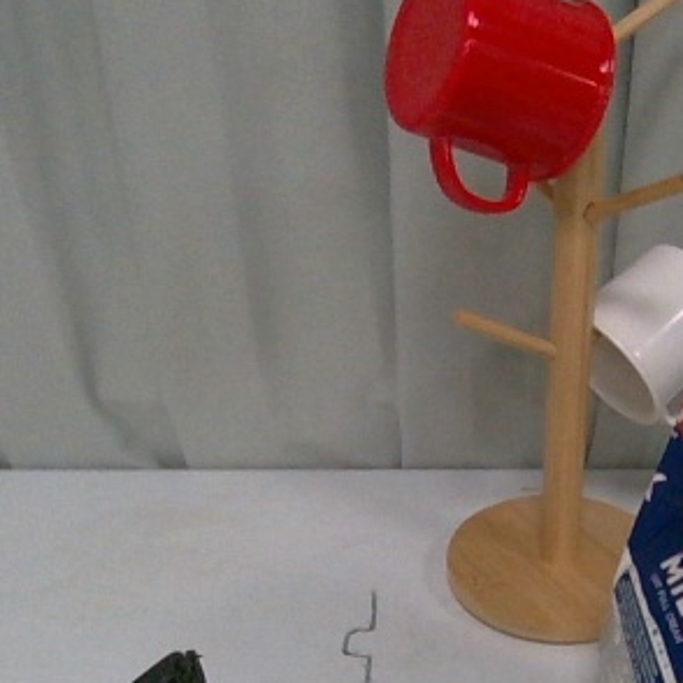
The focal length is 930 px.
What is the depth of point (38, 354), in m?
0.56
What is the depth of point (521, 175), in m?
0.39
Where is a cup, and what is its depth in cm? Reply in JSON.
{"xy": [500, 68], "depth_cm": 34.3}
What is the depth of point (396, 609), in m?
0.51
